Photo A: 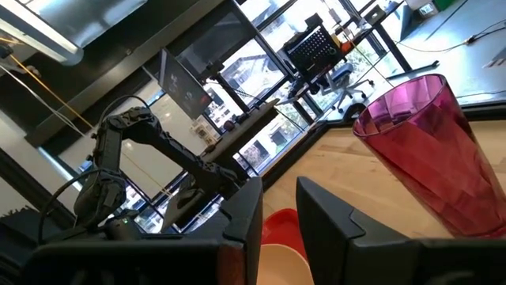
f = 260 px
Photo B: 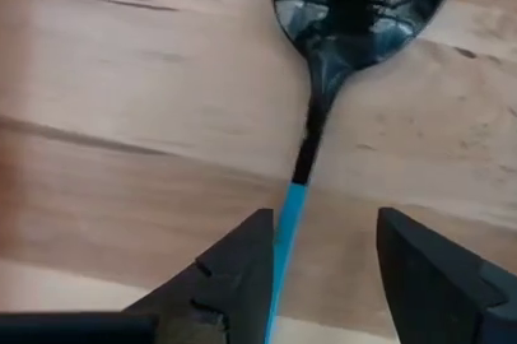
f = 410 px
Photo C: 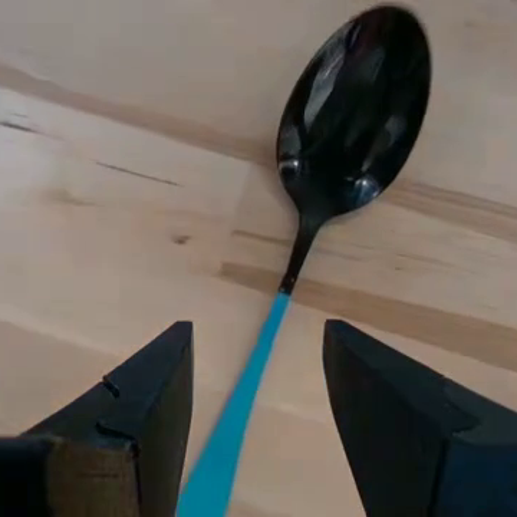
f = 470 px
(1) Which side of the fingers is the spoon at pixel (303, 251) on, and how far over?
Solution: I'd say 1.9 cm to the right.
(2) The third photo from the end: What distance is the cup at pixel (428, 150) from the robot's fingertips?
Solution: Around 17.3 cm to the cup at pixel (428, 150).
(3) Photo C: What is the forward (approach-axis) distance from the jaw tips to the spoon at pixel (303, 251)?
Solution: About 6.1 cm.
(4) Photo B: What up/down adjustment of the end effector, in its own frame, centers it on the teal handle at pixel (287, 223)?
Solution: It's 0.6 cm down.
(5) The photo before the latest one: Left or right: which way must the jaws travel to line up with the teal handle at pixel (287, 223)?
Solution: Confirmed: left.
